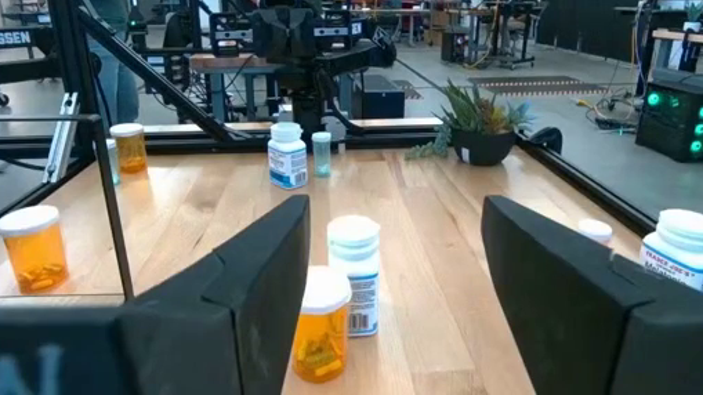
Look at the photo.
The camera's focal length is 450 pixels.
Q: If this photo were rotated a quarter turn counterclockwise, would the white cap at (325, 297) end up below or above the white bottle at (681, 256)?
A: below
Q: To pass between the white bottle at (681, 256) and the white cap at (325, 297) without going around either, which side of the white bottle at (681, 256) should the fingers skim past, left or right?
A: left
